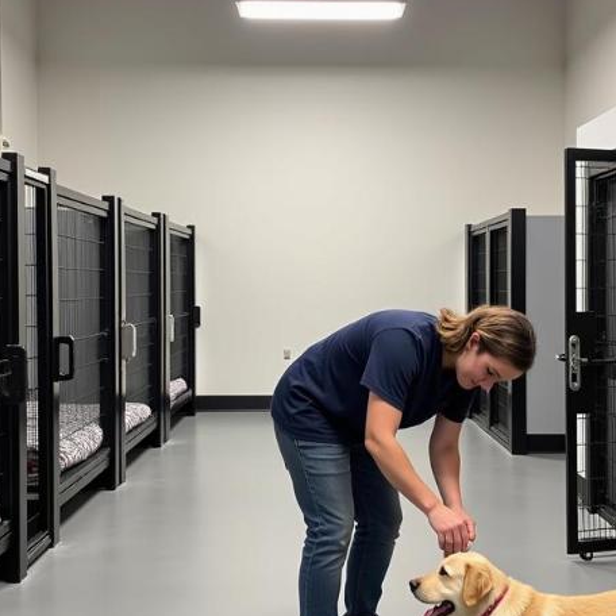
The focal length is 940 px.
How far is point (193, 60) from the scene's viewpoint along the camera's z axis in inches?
361

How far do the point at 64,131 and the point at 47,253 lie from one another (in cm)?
519

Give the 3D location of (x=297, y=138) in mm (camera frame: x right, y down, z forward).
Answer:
(-101, -1660, 9244)

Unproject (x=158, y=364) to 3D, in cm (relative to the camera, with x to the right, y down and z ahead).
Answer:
(-114, 43, 717)

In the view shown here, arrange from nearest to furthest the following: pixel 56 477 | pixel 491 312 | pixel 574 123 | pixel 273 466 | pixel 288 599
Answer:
pixel 491 312 → pixel 288 599 → pixel 56 477 → pixel 273 466 → pixel 574 123

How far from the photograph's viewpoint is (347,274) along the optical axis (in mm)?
9351

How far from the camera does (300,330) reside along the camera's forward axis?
369 inches

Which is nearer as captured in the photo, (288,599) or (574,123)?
(288,599)

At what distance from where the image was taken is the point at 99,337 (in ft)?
18.5

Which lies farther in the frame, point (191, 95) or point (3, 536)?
point (191, 95)

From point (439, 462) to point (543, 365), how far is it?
4.40m

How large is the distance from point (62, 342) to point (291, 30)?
572cm

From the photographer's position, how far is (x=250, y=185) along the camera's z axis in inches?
365

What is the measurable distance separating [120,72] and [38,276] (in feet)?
17.4

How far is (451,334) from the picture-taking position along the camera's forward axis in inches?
99.5

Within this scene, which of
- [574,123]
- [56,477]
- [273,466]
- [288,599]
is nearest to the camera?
[288,599]

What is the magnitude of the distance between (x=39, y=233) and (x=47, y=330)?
45 cm

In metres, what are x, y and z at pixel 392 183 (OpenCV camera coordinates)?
(0.83, -1.23, 9.29)

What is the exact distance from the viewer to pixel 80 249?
5.56 meters

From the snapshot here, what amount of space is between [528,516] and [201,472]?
87.3 inches

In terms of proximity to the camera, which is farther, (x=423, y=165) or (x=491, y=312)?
(x=423, y=165)

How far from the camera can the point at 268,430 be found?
8041 mm

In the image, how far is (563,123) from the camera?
9.21m
